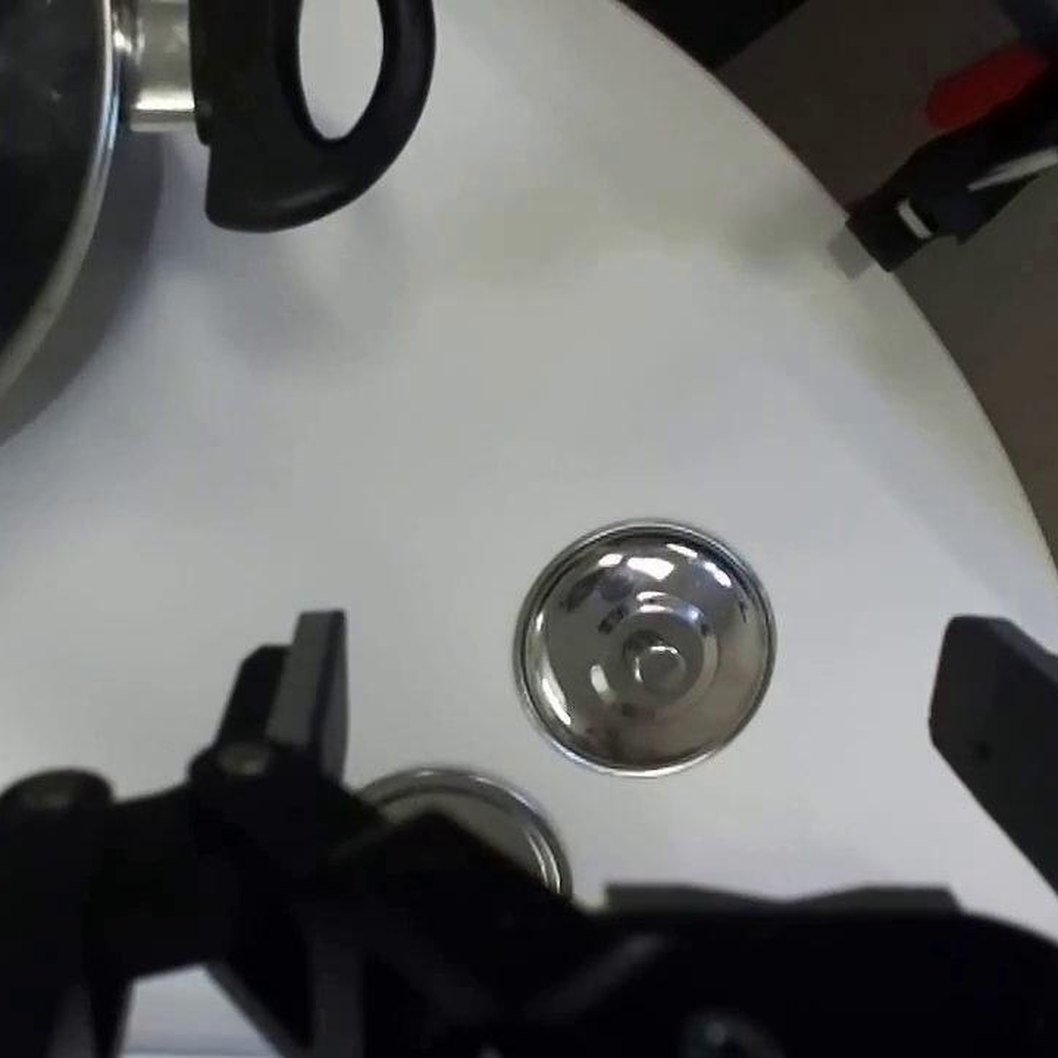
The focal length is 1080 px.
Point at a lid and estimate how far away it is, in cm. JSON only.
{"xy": [645, 622], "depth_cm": 38.5}
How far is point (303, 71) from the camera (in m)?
0.365
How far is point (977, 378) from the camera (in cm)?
118.6
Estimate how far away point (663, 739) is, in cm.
39.2
